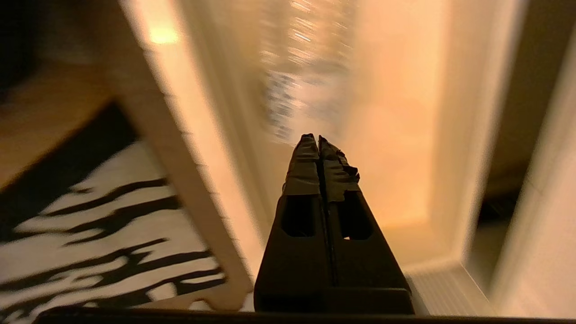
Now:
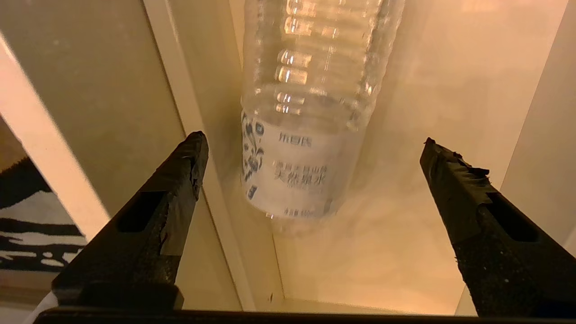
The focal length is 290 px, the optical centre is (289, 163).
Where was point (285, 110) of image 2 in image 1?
[300, 64]
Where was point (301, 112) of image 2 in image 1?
[312, 63]
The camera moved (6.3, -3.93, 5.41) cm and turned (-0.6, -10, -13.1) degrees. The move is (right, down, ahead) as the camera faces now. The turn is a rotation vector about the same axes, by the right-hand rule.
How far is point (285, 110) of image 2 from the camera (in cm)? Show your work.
Same point in image 1: (300, 64)
Lens distortion: small
Without the rotation = (300, 64) rotated by (0.6, 10, 13.1) degrees = (375, 69)
Parallax in x = 375 − 285 = 90 px
Pixels from centre = 375 − 289 = 86 px
Depth = (focal length × move right − pixels from centre × move ahead) / parallax = (290 × 6.3 − 86 × 5.41) / 90 = (1827 − 465.26) / 90 = 1361.74 / 90 = 15.1 cm
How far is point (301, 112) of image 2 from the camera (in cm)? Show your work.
Same point in image 1: (312, 63)
Lens distortion: small
Without the rotation = (312, 63) rotated by (0.6, 10, 13.1) degrees = (388, 70)
Parallax in x = 388 − 301 = 87 px
Pixels from centre = 388 − 289 = 99 px
Depth = (focal length × move right − pixels from centre × move ahead) / parallax = (290 × 6.3 − 99 × 5.41) / 87 = (1827 − 535.59) / 87 = 1291.41 / 87 = 14.8 cm
